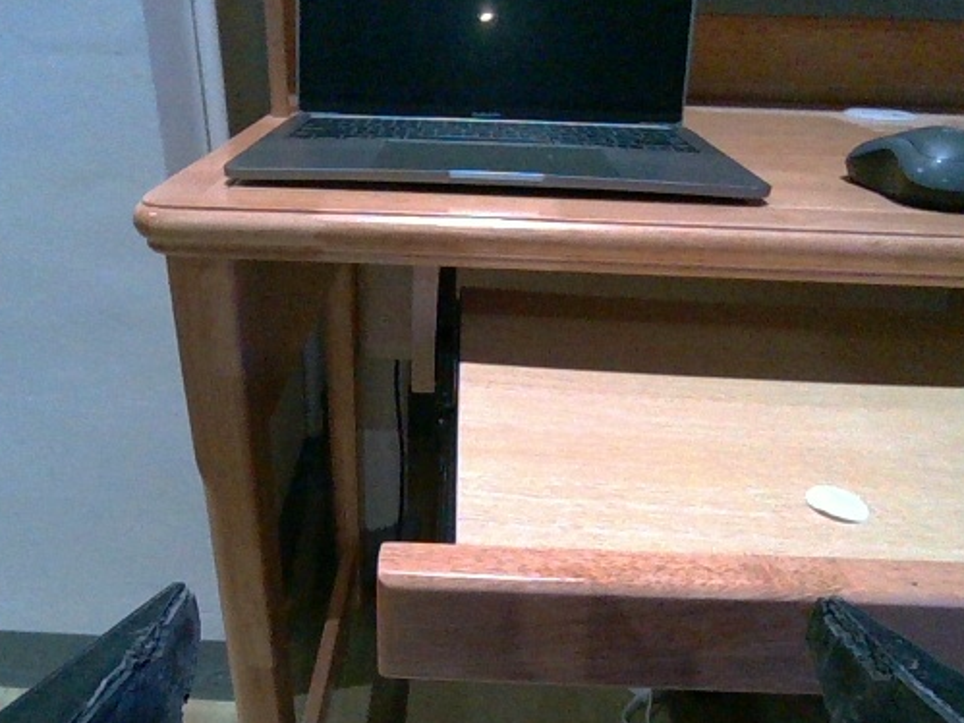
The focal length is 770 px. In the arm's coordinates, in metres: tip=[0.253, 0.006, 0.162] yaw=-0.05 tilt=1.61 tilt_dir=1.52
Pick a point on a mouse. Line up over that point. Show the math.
Mouse: at (924, 167)
Where the gripper would land: below the image
Gap right in the image ≈ 0.254 m
Gap up in the image ≈ 0.353 m
Image right, in the arm's axes = (cos(yaw), sin(yaw)) = (cos(-0.05), sin(-0.05)) = (0.999, -0.050)
Image up, in the arm's axes = (-sin(yaw), cos(yaw)) = (0.050, 0.999)
Move = gap right × image right + gap up × image up = 0.254 × (0.999, -0.050) + 0.353 × (0.050, 0.999) = (0.271, 0.340) m
Goal = tip + move = (0.253, 0.006) + (0.271, 0.340) = (0.524, 0.346) m
Length of the move = √(0.271² + 0.340²) = 0.435 m
Lined up before moving (within 0.02 m)? 0.435 ≥ 0.02, so no
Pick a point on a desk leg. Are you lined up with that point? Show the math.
Desk leg: at (232, 561)
Where the gripper would land: below the image
Gap right in the image ≈ -0.133 m
Gap up in the image ≈ 0.340 m
Image right, in the arm's axes = (cos(yaw), sin(yaw)) = (cos(-0.05), sin(-0.05)) = (0.999, -0.050)
Image up, in the arm's axes = (-sin(yaw), cos(yaw)) = (0.050, 0.999)
Move = gap right × image right + gap up × image up = -0.133 × (0.999, -0.050) + 0.340 × (0.050, 0.999) = (-0.116, 0.346) m
Goal = tip + move = (0.253, 0.006) + (-0.116, 0.346) = (0.137, 0.352) m
Length of the move = √((-0.116)² + 0.346²) = 0.365 m
Lined up (within 0.02 m)? 0.365 ≥ 0.02, so no
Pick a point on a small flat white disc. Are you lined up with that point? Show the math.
Small flat white disc: at (835, 501)
Where the gripper would land: below the image
Gap right in the image ≈ 0.161 m
Gap up in the image ≈ 0.191 m
Image right, in the arm's axes = (cos(yaw), sin(yaw)) = (cos(-0.05), sin(-0.05)) = (0.999, -0.050)
Image up, in the arm's axes = (-sin(yaw), cos(yaw)) = (0.050, 0.999)
Move = gap right × image right + gap up × image up = 0.161 × (0.999, -0.050) + 0.191 × (0.050, 0.999) = (0.170, 0.183) m
Goal = tip + move = (0.253, 0.006) + (0.170, 0.183) = (0.423, 0.189) m
Length of the move = √(0.170² + 0.183²) = 0.250 m
Lined up (within 0.02 m)? 0.250 ≥ 0.02, so no
